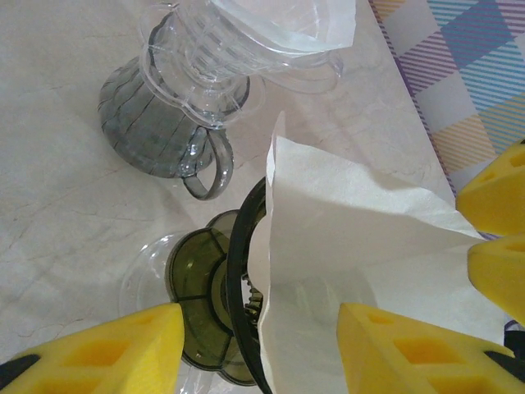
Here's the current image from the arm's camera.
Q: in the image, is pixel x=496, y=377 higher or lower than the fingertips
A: In the image, pixel x=496, y=377 appears lower than the fingertips.
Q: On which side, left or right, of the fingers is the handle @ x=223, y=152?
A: It's left for the handle @ x=223, y=152.
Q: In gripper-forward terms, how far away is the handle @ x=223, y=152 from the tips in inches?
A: 5.9 inches ahead.
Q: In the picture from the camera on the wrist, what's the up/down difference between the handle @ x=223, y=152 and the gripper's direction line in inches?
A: It's 0.1 inches up.
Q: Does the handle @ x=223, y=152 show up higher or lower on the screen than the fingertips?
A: The handle @ x=223, y=152 is higher in the picture.
